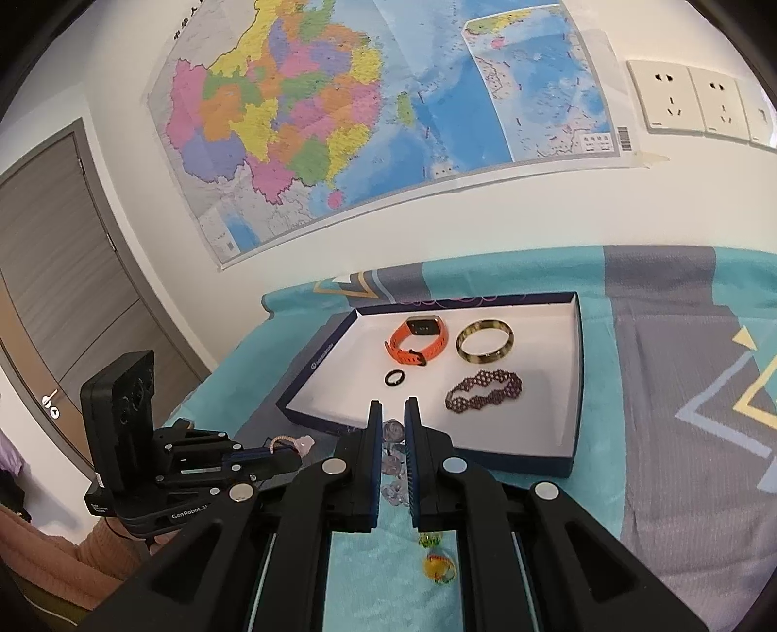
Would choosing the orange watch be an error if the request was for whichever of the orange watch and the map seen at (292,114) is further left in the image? yes
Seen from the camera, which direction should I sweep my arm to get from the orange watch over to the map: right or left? left
